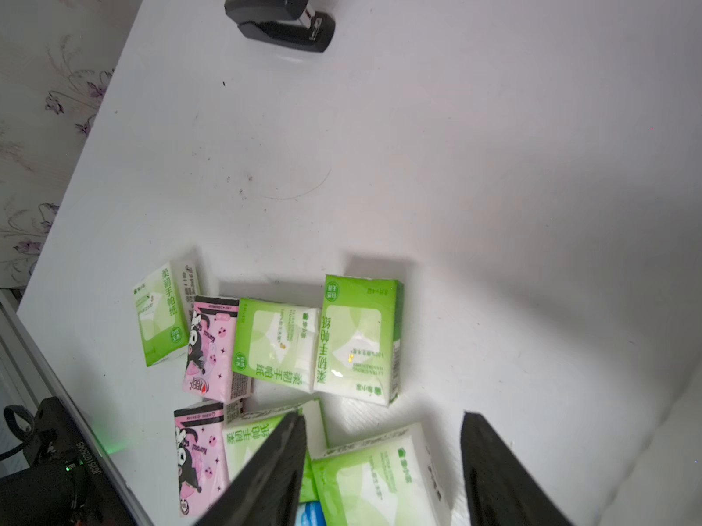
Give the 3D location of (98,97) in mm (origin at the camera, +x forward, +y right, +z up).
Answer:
(458, -364, 224)

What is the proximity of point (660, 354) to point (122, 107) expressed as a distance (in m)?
0.547

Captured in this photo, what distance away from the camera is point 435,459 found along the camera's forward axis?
183mm

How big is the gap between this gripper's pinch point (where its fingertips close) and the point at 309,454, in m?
0.125

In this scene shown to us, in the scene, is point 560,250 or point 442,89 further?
point 442,89

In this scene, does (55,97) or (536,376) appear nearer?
(536,376)

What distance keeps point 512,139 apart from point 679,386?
15.4cm

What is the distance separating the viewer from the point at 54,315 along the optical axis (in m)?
0.394

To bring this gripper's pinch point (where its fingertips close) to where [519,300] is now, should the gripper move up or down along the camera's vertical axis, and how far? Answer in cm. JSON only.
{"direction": "up", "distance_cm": 2.9}

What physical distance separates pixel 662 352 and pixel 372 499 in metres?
0.173

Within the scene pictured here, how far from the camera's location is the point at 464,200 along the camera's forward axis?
192 mm

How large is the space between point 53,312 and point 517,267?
1.711 ft

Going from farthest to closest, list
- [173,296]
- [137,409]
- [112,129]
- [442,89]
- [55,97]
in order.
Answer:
[55,97]
[112,129]
[137,409]
[173,296]
[442,89]

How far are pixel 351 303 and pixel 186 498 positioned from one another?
0.191 m

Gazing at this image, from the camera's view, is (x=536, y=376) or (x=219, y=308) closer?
(x=536, y=376)

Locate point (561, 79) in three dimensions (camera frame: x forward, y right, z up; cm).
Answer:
(17.4, 13.2, 10.7)

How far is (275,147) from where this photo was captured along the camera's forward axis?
10.54 inches

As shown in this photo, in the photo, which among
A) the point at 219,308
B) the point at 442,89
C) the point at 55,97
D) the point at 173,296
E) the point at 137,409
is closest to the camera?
the point at 442,89

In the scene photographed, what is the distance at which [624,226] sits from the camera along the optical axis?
0.501ft

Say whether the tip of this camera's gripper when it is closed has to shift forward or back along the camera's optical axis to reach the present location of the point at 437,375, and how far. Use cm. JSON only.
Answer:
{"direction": "forward", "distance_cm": 9.3}

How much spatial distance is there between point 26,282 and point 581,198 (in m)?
0.689

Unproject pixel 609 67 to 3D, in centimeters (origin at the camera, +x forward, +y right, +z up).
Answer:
(16.4, 15.5, 10.9)

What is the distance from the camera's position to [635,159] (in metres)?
0.154

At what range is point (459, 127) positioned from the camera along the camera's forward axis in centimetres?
19.9

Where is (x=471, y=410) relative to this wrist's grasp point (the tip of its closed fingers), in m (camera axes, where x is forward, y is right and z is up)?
(0.082, 0.067, -0.035)

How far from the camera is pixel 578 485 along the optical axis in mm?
150

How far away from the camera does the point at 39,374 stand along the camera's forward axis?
1.286 feet
